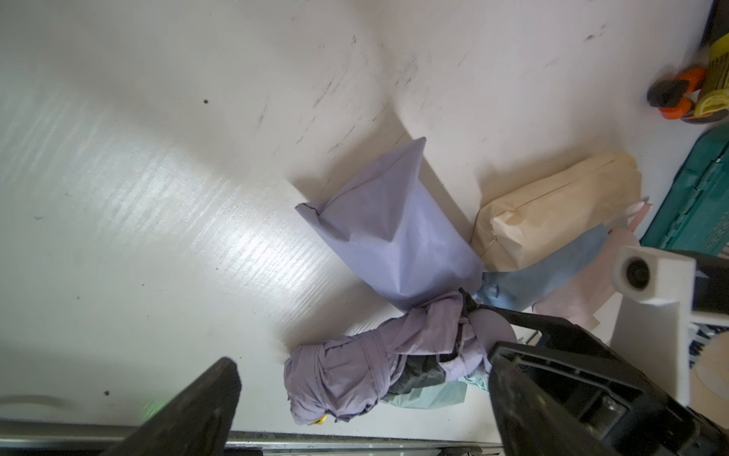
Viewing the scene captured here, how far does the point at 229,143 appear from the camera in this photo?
0.136 meters

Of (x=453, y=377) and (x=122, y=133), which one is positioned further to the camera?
(x=453, y=377)

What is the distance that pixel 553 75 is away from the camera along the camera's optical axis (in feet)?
0.650

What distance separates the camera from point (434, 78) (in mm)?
163

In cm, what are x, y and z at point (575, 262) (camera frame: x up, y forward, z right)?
(-3.6, 27.6, 23.1)

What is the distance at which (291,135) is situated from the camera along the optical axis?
145 millimetres

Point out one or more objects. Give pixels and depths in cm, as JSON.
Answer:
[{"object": "plump beige sleeve", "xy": [552, 206], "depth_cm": 20.3}, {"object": "blue sleeve", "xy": [552, 268], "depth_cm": 25.6}]

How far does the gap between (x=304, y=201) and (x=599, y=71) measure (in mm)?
269

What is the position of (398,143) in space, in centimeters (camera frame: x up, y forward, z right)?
(5.3, 17.3, 2.4)

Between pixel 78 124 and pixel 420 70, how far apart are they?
0.175 metres

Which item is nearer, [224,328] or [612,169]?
[224,328]

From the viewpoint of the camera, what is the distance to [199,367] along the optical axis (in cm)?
18.9

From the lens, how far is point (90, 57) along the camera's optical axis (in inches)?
4.11

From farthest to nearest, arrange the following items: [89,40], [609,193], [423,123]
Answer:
[609,193] → [423,123] → [89,40]

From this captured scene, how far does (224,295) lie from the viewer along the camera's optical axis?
0.173m

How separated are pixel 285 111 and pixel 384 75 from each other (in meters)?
0.062

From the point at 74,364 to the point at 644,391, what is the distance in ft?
1.118

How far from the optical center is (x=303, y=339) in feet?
0.714
